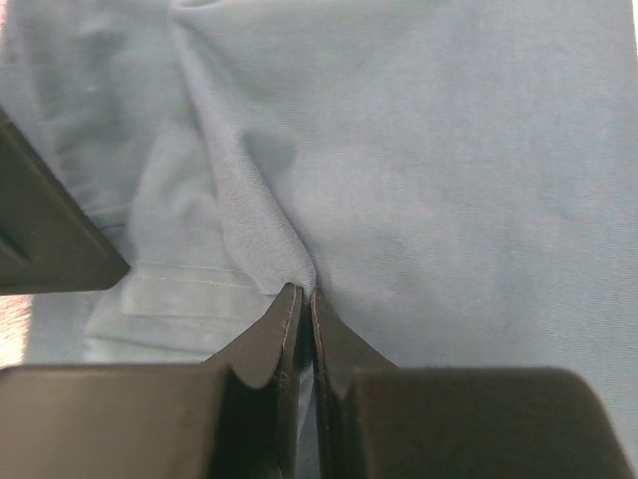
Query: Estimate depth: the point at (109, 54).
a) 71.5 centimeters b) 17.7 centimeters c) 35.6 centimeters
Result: b
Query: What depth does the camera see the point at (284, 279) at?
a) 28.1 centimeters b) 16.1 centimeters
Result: b
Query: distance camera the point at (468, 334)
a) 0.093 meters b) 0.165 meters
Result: b
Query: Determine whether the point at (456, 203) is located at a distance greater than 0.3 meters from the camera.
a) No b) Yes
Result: a
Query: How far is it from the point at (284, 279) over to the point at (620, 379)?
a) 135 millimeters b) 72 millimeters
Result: a
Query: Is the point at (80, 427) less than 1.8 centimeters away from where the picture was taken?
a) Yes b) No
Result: b
